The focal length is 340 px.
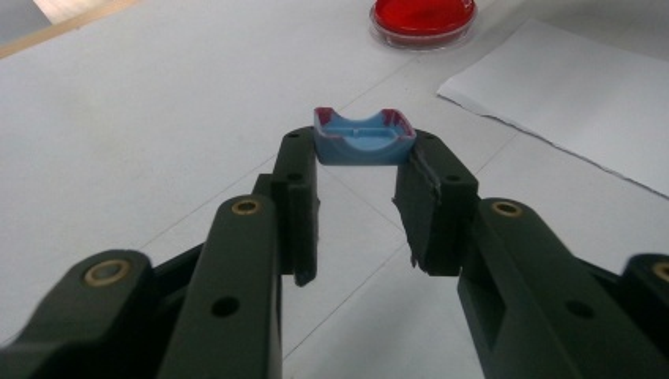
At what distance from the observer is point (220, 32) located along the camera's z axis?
0.301 metres

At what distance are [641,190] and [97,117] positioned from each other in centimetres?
33.3

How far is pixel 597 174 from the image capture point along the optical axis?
171 mm

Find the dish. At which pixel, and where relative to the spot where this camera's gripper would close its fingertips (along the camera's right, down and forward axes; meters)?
(423, 16), offset (0.062, -0.125, 0.147)

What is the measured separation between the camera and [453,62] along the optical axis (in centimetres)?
23.8

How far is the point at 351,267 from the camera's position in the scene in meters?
0.156

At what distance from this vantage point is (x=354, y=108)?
221mm

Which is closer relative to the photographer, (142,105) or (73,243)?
(73,243)

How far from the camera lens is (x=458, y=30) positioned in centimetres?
24.2

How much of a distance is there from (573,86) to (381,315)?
18.6 cm

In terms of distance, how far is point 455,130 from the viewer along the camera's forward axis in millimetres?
200

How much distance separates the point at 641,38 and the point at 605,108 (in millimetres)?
83

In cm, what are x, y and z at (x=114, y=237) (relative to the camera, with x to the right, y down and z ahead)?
(-11.6, 2.5, 18.0)

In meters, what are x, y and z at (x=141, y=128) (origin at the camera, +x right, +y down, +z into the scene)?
(-0.132, -0.042, 0.233)

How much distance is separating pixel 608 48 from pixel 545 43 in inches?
1.50

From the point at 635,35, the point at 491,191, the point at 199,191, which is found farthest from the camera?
the point at 635,35

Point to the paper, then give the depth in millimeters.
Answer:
(567, 86), 210 millimeters

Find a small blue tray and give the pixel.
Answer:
[363,138]

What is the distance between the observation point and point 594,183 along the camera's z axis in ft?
0.550

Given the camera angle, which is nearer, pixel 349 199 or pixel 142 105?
pixel 349 199
